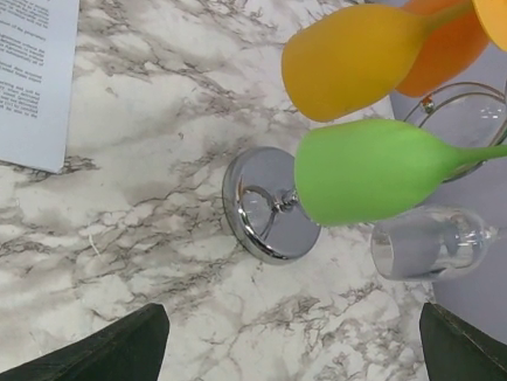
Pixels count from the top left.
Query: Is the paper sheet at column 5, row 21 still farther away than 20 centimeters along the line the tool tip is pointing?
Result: yes
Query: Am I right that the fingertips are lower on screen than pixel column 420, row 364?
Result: no
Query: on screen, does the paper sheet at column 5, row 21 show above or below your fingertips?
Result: above
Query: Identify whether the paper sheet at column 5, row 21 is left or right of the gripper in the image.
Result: left
